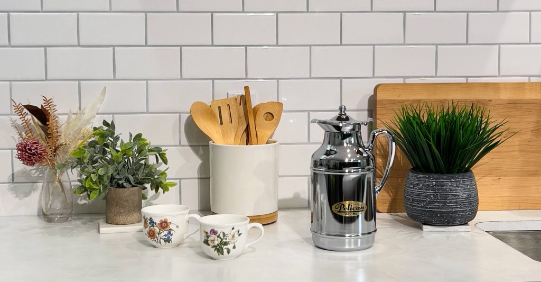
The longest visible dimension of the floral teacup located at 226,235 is 0.4 ft.
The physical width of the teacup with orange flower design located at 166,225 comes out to 0.3 ft.
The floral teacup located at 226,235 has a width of 0.3 ft.
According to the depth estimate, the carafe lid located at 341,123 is 5.4 ft from the camera.
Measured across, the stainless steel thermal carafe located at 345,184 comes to 0.5 ft.
